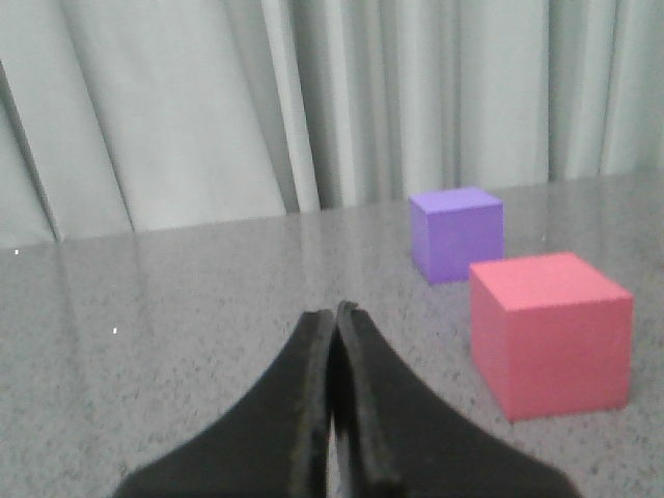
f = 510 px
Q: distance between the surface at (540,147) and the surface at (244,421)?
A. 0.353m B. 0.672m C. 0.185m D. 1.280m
B

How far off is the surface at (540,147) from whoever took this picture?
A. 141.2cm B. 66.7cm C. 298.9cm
B

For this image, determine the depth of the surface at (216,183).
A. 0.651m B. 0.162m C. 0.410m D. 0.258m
A

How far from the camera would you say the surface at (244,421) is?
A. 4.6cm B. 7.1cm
B

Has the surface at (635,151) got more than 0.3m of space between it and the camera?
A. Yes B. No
A

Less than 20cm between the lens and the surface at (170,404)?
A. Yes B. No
B

